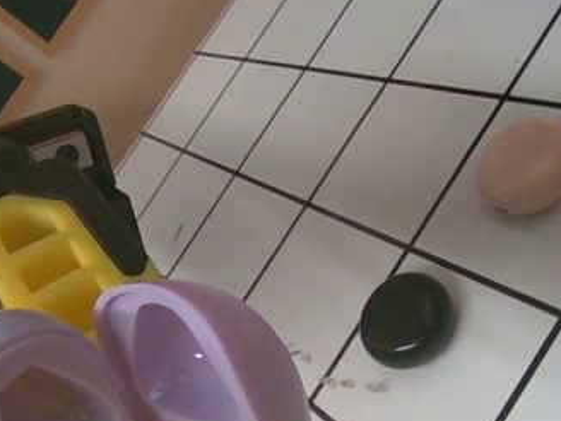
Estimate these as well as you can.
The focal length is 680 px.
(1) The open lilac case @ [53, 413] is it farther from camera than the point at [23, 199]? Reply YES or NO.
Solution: NO.
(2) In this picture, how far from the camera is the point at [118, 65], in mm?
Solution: 734 mm, roughly.
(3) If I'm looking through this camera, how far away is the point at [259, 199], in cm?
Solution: 49.2 cm from the camera.
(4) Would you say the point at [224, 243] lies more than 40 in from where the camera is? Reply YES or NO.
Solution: NO.
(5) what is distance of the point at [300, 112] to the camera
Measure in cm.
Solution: Maybe 51.6 cm.
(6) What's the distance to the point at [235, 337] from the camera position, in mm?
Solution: 81 mm from the camera.
